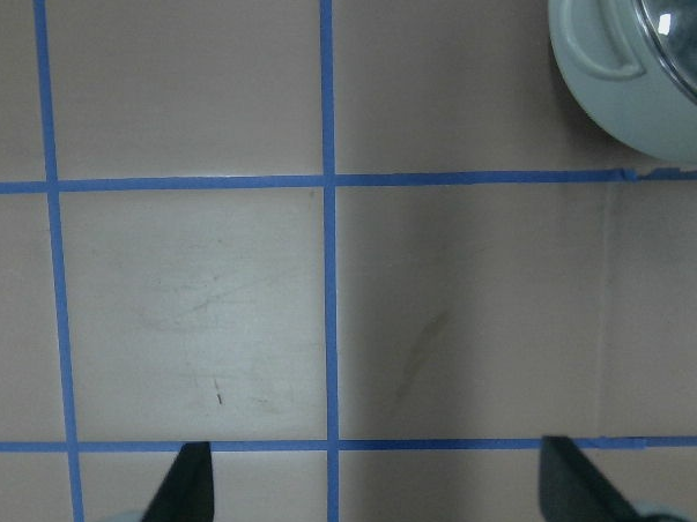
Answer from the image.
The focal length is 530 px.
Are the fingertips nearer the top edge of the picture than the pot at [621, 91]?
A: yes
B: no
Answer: B
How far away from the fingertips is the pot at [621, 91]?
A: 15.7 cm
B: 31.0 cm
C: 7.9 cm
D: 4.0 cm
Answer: B
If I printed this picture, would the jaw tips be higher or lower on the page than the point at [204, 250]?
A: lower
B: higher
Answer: A
